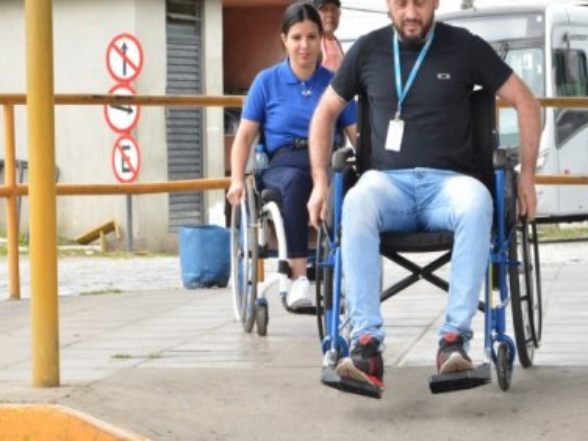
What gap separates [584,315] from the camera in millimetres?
10027

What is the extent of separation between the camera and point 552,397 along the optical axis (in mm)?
7368

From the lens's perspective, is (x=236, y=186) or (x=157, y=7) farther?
(x=157, y=7)

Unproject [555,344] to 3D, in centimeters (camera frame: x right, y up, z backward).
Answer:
(123, -58, -882)

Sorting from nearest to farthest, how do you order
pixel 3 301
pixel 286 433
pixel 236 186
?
pixel 286 433 → pixel 236 186 → pixel 3 301

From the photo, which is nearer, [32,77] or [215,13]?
[32,77]

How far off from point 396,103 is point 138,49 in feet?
58.1

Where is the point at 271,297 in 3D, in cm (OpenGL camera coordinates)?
(-14, -49, -1188)

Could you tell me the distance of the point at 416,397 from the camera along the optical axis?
752 cm

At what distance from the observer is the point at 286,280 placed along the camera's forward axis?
9661 millimetres

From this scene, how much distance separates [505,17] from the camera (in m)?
26.1

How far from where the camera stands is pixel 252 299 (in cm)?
967

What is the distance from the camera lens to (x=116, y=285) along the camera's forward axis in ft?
50.6

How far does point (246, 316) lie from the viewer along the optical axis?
9789mm

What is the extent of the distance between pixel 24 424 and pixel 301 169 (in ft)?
10.2

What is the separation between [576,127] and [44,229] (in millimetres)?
19325

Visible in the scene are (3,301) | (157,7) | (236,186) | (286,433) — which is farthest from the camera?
(157,7)

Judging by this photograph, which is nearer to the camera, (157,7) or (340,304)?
(340,304)

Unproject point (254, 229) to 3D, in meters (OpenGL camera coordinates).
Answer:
(-0.21, -0.04, -9.83)

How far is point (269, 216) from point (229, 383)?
2133 millimetres

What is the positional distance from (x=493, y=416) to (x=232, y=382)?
1.22 metres

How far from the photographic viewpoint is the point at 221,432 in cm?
717

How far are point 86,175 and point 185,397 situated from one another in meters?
20.4
